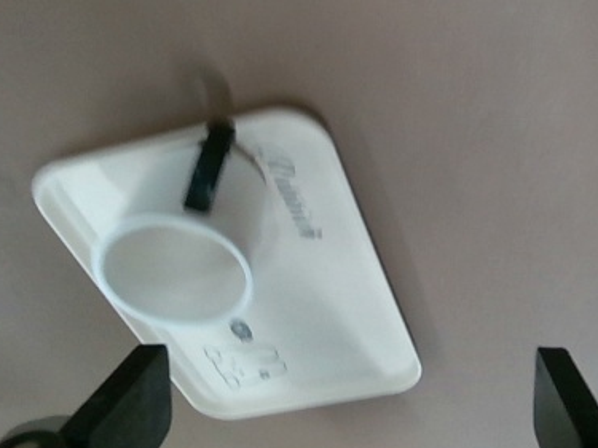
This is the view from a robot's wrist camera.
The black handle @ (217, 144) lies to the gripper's left.
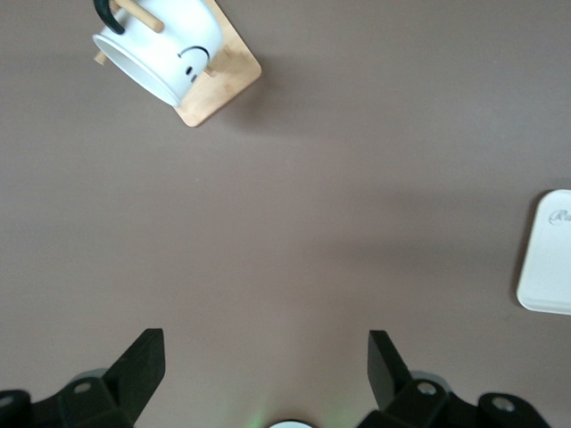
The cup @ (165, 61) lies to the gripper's left.
